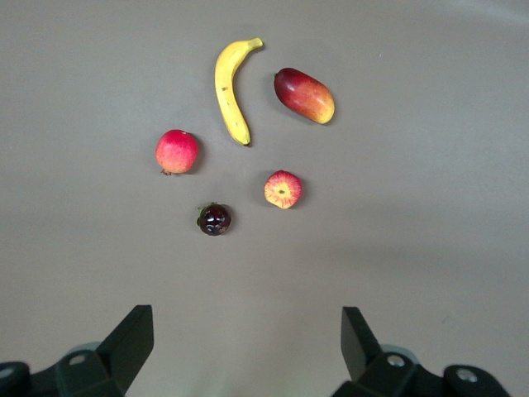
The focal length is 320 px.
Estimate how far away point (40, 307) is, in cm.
70.0
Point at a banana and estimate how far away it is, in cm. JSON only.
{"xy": [234, 54], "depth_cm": 56.4}
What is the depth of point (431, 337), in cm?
64.5
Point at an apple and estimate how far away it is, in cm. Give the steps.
Location: (283, 189)
Edges: (266, 181), (300, 197)
Size in the image = sqrt((300 - 266)^2 + (197 - 181)^2) = 38 px
Real size: about 6.6 cm
Depth = focal length * real size / size in the image = 320 * 6.6 / 38 = 55.6 cm
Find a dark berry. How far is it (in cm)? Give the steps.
Location: (213, 221)
Edges: (200, 226), (228, 212)
Size in the image = sqrt((228 - 200)^2 + (226 - 212)^2) = 31 px
Real size: about 5.8 cm
Depth = focal length * real size / size in the image = 320 * 5.8 / 31 = 59.9 cm
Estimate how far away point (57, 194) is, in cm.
66.0
